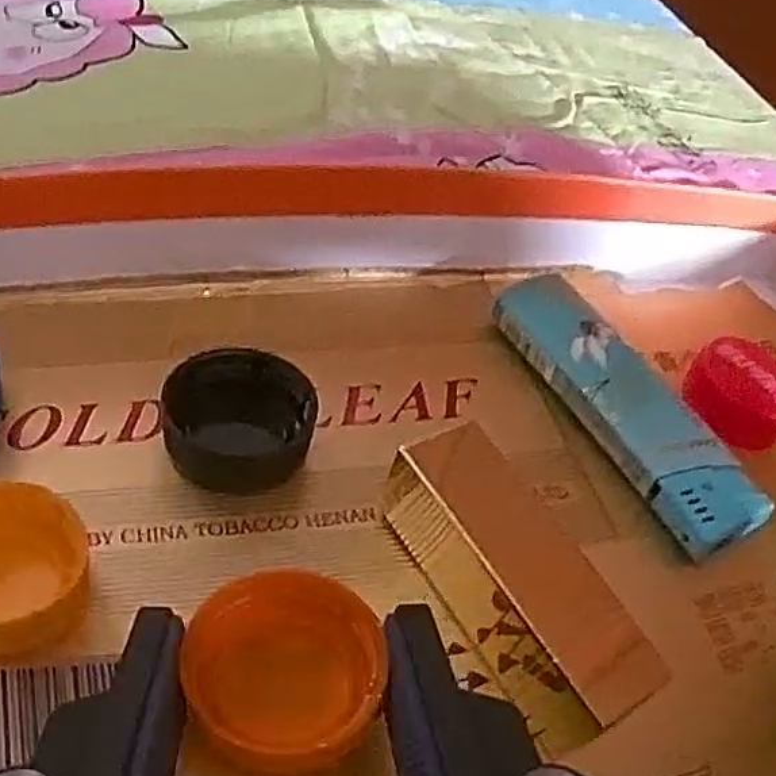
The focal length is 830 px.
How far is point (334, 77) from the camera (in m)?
0.280
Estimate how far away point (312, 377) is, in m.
0.182
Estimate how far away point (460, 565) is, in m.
0.138
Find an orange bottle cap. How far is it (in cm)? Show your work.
Location: (284, 652)
Endpoints: (283, 569), (283, 772)
Span in pixels = 772 - 569 = 203 px
Real span ≈ 3.1 cm
Depth = focal length * real span / span in pixels = 830 * 3.1 / 203 = 12.7 cm
